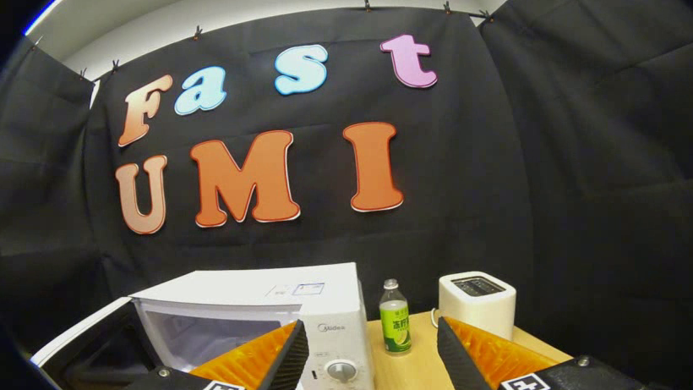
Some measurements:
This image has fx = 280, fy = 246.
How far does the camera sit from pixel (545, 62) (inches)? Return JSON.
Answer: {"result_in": 25.9}
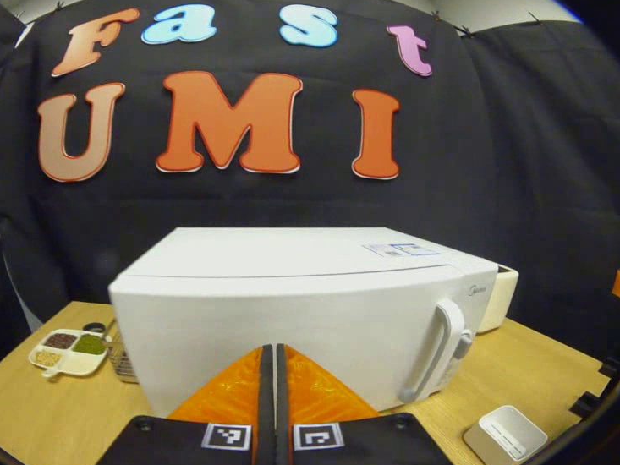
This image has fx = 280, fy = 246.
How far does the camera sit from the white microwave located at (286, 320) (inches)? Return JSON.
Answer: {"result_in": 8.3}
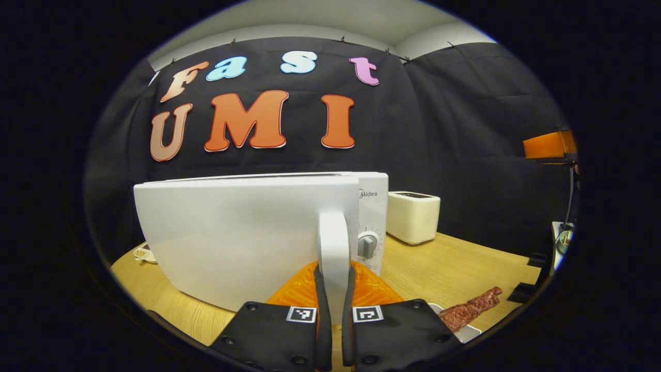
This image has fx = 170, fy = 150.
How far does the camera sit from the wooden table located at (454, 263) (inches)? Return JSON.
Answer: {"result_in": 10.6}
